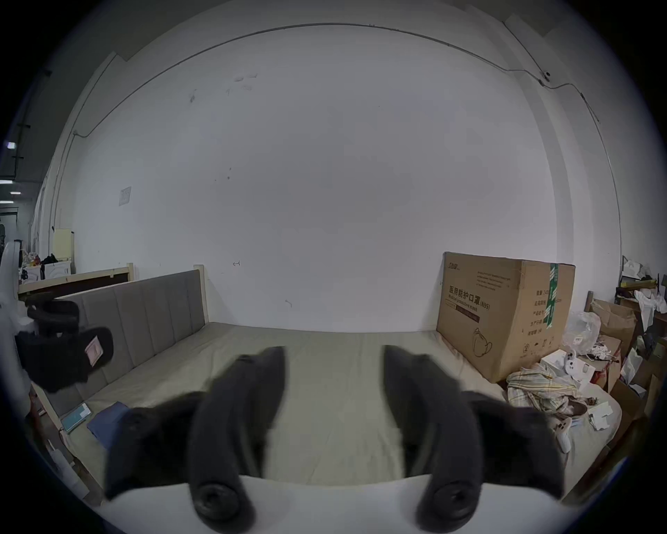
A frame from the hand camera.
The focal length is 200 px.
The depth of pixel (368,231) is 107 centimetres.
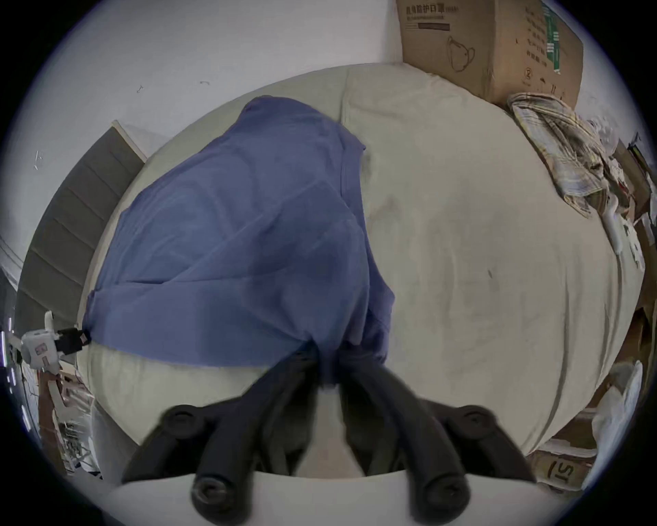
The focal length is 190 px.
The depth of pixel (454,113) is 23 centimetres.
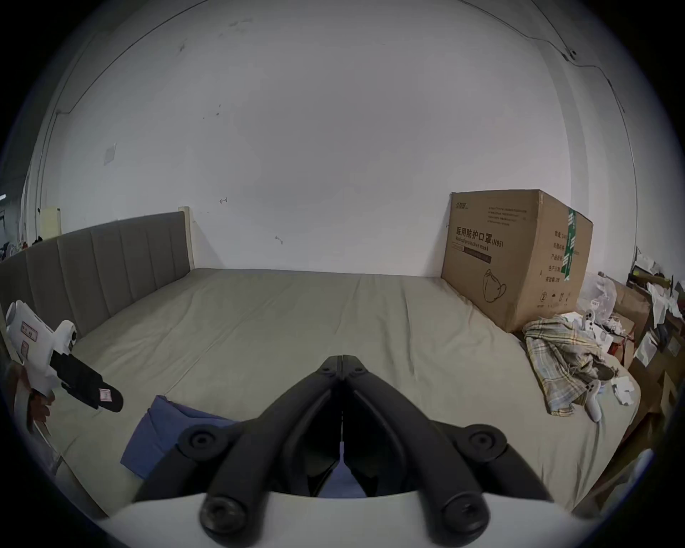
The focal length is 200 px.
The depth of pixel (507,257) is 57 centimetres.
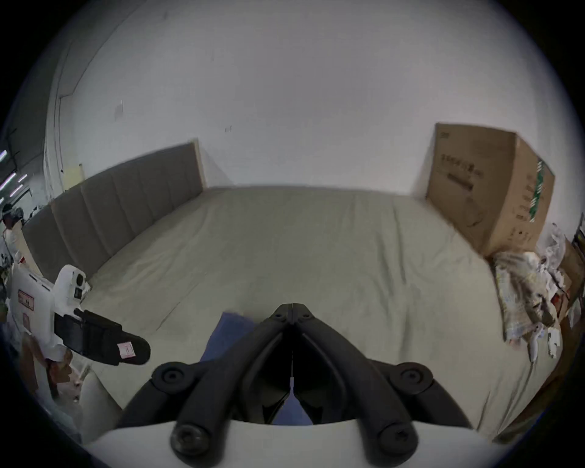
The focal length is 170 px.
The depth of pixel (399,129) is 73 centimetres.
